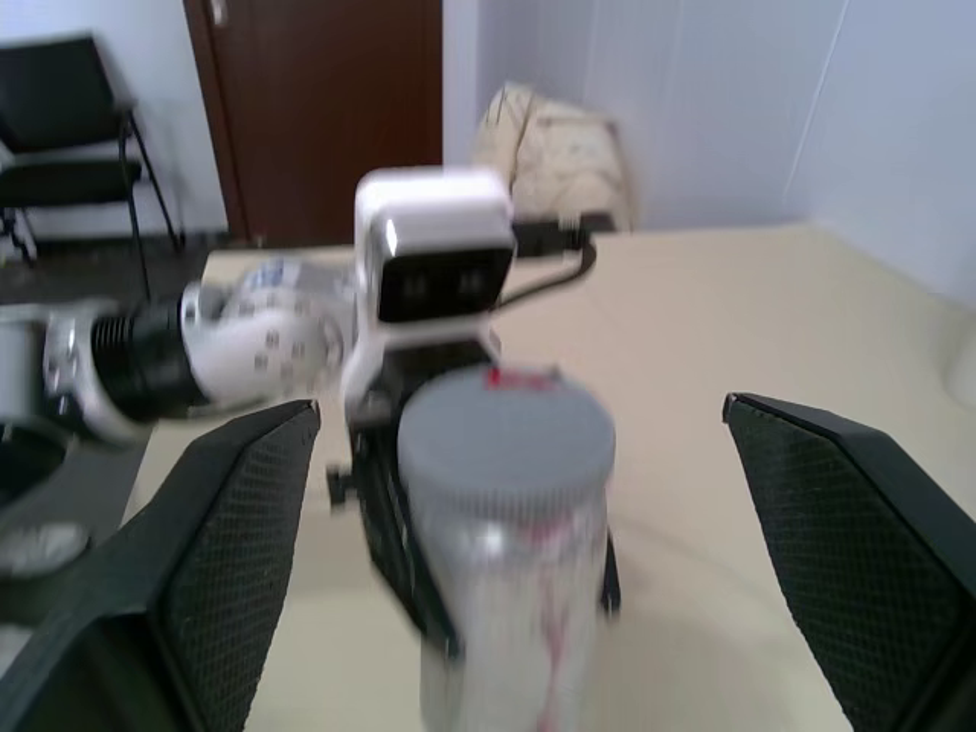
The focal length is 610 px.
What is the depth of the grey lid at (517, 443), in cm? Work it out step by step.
True size ≈ 5.0 cm
Endpoints: (398, 437), (613, 449)
Size in the image = √((613 - 398)² + (449 - 437)²) = 215 px
Depth = focal length × true size / size in the image = 610 × 5.0 / 215 = 14.2 cm
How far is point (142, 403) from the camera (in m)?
0.258
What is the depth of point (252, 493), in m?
0.074
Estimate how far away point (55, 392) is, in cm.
24.9
